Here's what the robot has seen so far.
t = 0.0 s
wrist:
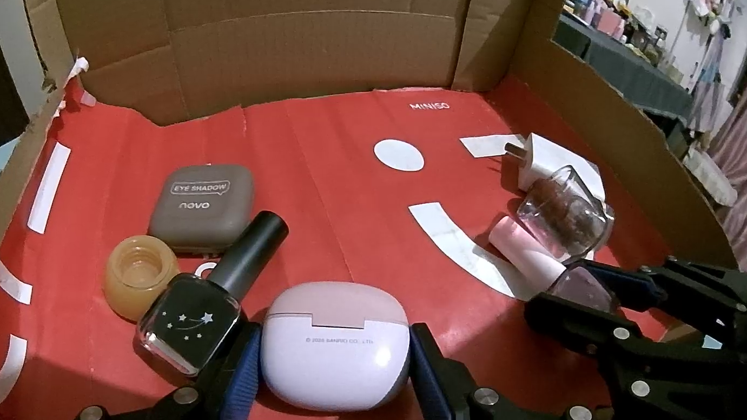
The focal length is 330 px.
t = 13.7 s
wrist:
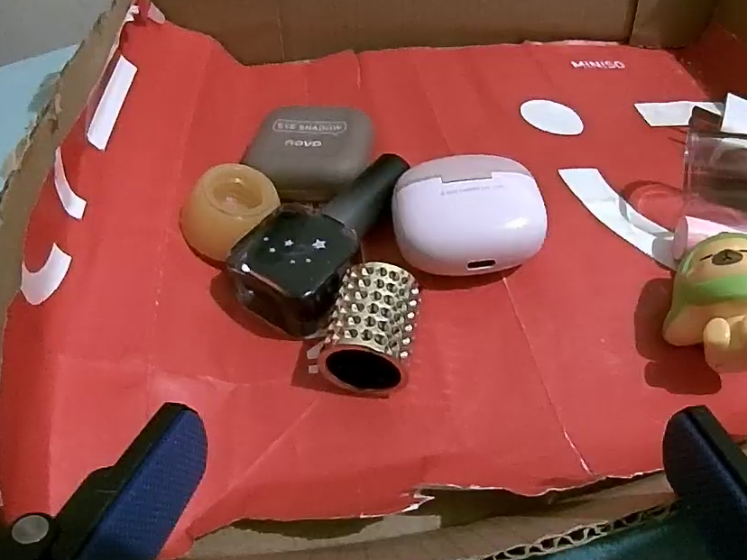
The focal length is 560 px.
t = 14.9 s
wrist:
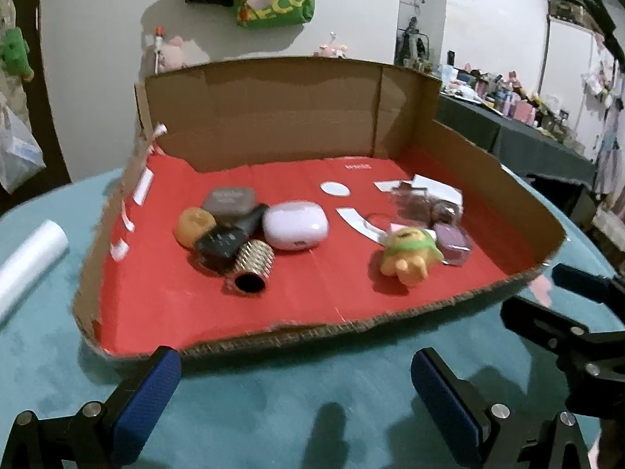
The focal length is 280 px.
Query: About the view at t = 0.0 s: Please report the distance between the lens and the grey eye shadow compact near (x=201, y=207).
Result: 0.143 m.
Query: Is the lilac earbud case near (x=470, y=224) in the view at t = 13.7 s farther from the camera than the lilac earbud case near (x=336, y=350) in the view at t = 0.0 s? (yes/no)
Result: Yes.
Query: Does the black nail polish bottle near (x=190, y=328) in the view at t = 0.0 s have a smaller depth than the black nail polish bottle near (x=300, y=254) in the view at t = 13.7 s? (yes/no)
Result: Yes.
